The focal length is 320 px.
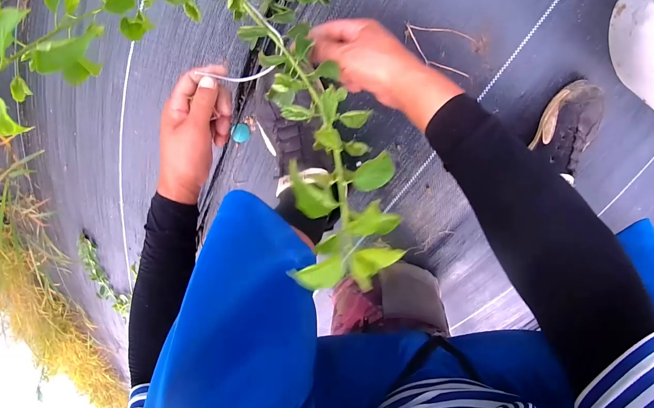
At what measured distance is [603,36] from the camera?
0.970ft

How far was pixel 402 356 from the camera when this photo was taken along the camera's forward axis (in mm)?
365

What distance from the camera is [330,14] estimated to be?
34.7 cm

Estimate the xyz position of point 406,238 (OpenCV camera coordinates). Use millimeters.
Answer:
(153, 67, 605)

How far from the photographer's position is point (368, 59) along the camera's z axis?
24.7 cm

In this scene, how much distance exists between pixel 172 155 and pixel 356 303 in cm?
43.0

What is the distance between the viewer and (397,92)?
254mm

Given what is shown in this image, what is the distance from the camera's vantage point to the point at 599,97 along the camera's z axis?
327 mm

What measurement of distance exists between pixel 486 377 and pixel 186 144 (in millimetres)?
429

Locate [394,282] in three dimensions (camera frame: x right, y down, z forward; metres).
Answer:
(0.127, 0.153, 0.598)

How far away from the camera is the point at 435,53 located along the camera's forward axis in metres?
0.37

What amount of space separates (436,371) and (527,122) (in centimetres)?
39.3

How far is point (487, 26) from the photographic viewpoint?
13.03 inches

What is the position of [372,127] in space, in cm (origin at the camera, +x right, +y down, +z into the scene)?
(6.5, -11.1, 45.5)

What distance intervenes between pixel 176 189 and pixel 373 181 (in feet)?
0.64

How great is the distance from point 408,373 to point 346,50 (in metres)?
0.36

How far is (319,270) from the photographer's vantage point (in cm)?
18.4

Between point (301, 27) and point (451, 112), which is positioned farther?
point (301, 27)

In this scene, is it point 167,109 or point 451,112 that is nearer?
point 451,112

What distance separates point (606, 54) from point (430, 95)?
1.247 feet
